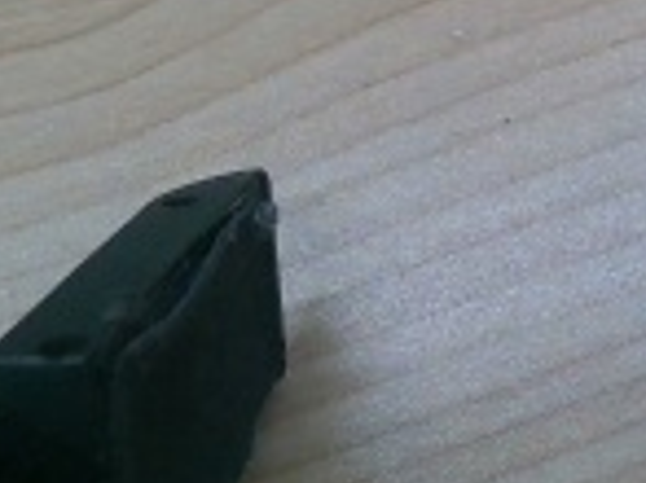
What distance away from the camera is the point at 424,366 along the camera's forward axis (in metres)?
0.112

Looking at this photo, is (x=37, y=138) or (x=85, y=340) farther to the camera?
(x=37, y=138)

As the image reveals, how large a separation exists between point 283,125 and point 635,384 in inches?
2.18

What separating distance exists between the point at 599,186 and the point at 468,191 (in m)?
0.017

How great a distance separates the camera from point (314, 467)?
110 mm

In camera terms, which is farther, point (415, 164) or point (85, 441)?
point (415, 164)

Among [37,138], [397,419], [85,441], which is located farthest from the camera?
[37,138]

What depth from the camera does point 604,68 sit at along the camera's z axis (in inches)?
4.80

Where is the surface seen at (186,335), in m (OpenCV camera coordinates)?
(-0.010, 0.007, 0.077)

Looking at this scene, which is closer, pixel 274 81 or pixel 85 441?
pixel 85 441

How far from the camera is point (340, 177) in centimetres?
12.2

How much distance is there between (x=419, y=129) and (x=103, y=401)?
6.7 cm

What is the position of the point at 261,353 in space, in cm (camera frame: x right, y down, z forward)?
(-0.5, 1.0, 9.3)

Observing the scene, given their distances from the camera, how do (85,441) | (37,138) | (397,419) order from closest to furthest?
(85,441), (397,419), (37,138)

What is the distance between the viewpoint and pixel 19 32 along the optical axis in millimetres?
140

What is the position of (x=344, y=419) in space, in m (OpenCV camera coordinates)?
(0.003, 0.020, 0.112)

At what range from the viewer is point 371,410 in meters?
0.111

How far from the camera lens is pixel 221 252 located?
0.083m

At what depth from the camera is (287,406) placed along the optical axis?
0.114 metres

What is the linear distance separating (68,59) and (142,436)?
79 millimetres

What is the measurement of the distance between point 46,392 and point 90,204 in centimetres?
6.3

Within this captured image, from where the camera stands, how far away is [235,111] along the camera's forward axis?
129 millimetres
